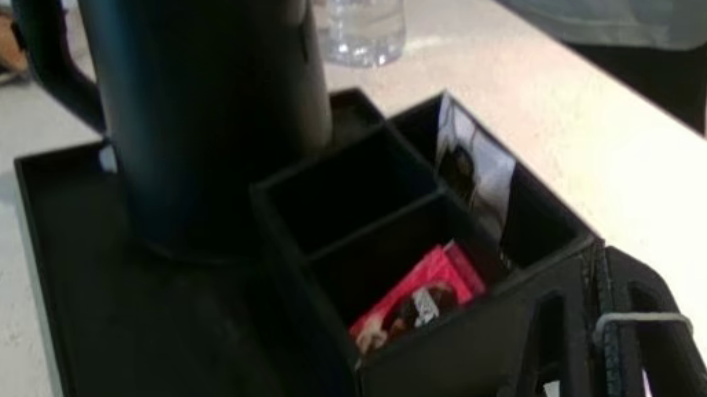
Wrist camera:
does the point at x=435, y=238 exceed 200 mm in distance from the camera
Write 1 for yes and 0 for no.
1

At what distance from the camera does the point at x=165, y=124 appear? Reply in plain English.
Approximately 519 mm.

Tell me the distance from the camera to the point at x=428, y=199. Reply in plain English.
Maybe 450 mm.

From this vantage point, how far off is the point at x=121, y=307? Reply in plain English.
536 mm.

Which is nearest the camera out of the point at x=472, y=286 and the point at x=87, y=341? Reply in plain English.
Closer: the point at x=472, y=286

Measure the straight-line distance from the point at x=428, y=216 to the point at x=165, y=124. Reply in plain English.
Roughly 159 mm.

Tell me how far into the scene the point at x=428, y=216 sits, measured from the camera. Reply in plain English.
About 453 mm.

